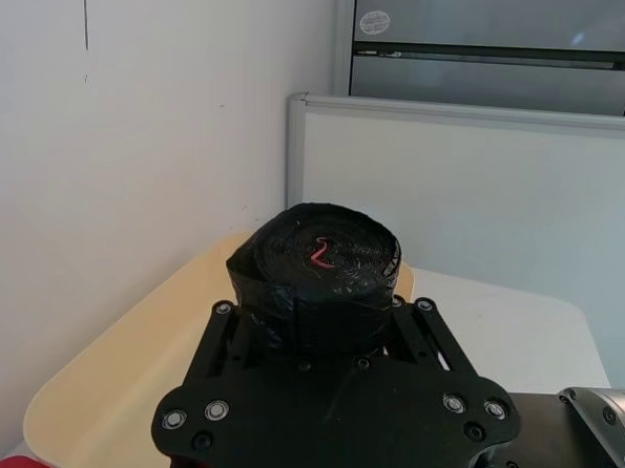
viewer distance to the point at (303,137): 81.5 cm
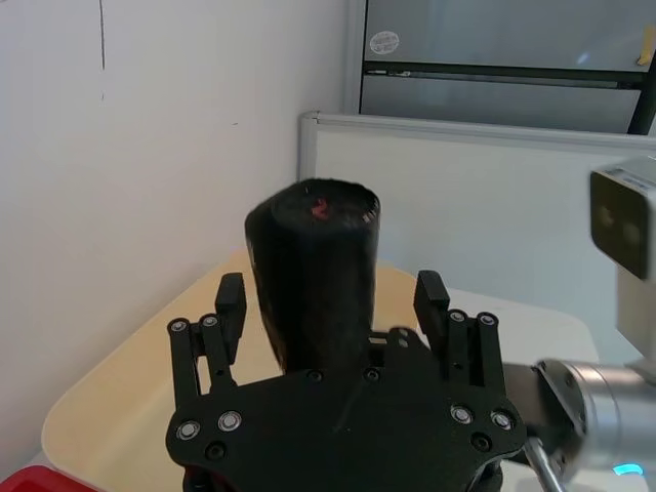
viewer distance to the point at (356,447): 9.9 cm
